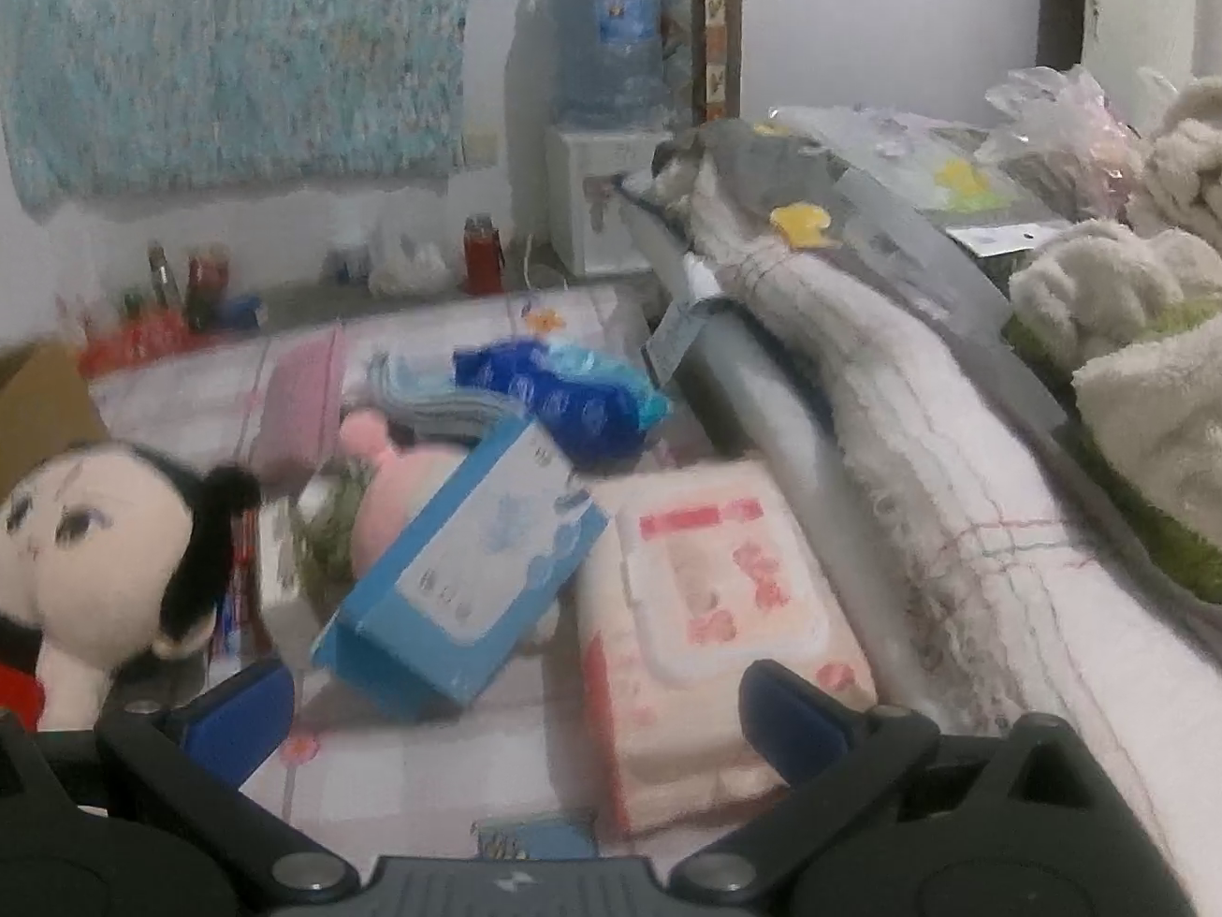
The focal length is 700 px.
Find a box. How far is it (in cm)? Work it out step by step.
Position in the image: (439, 612)
Opposite edges: (369, 696), (568, 463)
Size in the image = sqrt((568 - 369)^2 + (696 - 463)^2) = 306 px
True size: about 13.4 cm
Depth = focal length * true size / size in the image = 700 * 13.4 / 306 = 30.7 cm
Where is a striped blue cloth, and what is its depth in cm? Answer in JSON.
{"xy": [153, 59], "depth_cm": 130.3}
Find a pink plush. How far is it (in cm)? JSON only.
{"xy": [408, 477], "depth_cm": 33.5}
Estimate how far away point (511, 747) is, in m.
0.305
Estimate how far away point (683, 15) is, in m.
1.301
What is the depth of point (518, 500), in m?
0.298
